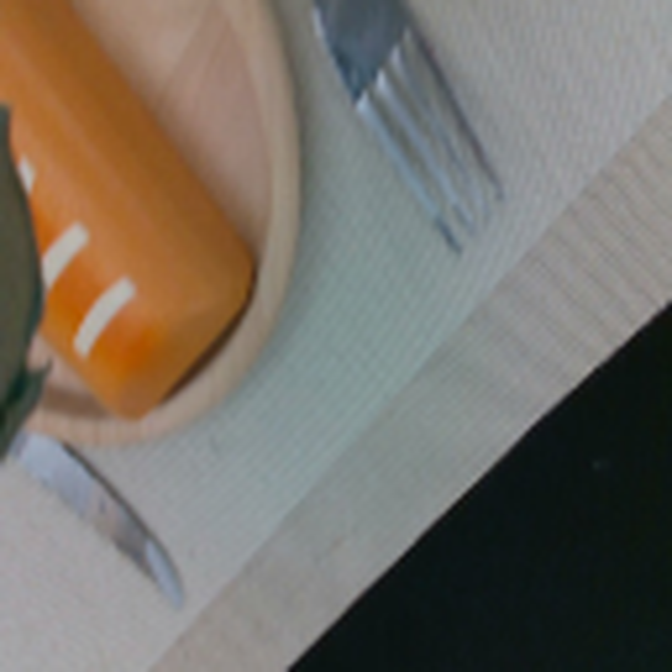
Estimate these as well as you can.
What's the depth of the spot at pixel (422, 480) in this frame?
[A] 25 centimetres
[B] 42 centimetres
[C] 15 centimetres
[A] 25 centimetres
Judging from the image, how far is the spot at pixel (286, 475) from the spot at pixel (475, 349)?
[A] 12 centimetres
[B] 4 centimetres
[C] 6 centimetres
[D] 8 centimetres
[D] 8 centimetres
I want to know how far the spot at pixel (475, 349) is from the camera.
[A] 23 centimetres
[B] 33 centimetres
[A] 23 centimetres
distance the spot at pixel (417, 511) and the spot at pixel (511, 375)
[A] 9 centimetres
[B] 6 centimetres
[B] 6 centimetres
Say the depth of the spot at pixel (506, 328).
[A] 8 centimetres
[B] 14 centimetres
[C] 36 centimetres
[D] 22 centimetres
[D] 22 centimetres
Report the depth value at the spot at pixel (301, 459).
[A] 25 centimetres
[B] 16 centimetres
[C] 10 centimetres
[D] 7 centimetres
[A] 25 centimetres
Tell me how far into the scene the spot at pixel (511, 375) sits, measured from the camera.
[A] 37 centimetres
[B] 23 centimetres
[B] 23 centimetres
